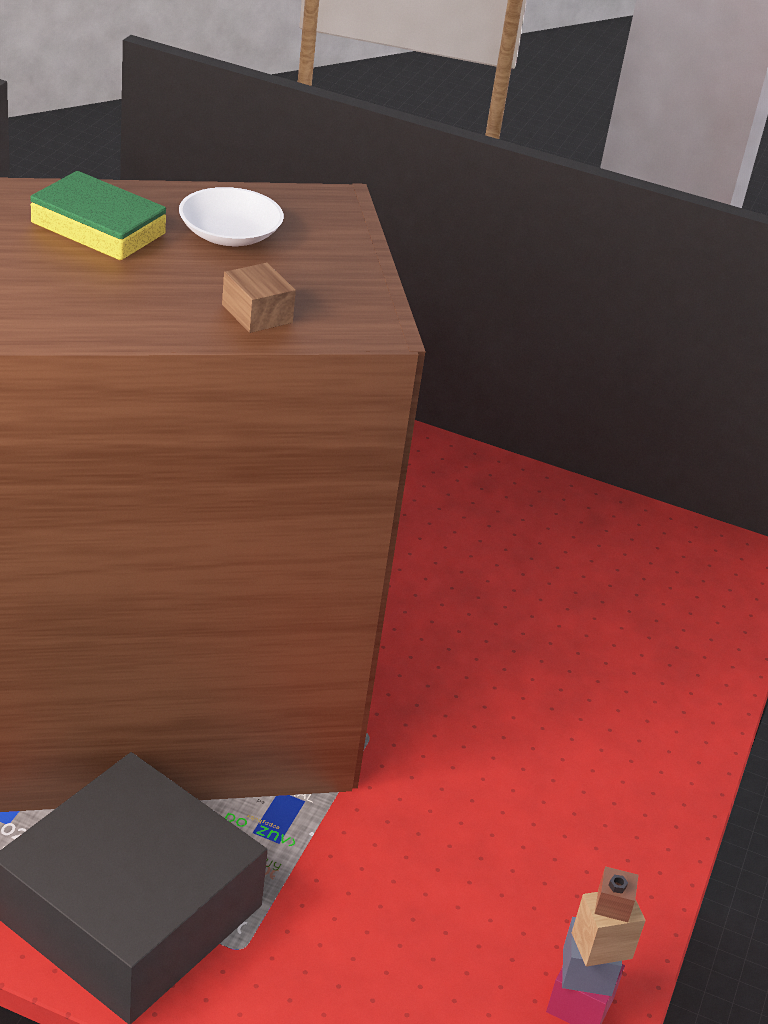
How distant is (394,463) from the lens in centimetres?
135.5

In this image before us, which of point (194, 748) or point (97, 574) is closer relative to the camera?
point (97, 574)

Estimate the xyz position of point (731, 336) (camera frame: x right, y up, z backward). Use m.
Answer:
(0.393, 0.199, -1.870)

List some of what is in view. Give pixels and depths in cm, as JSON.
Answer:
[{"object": "nut", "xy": [618, 880], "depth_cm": 133.4}, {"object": "sponge", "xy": [98, 215], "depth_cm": 135.0}]

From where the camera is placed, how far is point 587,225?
73.33 inches

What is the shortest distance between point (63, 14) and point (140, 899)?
316.0 centimetres

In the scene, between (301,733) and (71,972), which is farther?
(301,733)

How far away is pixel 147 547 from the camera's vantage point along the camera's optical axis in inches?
53.71

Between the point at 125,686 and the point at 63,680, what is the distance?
2.16 inches

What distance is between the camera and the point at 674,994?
2303 mm

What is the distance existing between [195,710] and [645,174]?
2.704 m

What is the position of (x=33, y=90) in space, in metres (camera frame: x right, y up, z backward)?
(-0.879, 1.057, -4.143)

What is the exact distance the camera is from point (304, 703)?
4.967 ft

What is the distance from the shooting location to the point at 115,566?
1.371 m

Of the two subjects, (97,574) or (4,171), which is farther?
(4,171)

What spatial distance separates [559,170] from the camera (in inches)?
72.38

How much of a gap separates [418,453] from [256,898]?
0.734 meters

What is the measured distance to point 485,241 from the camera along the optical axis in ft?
6.312
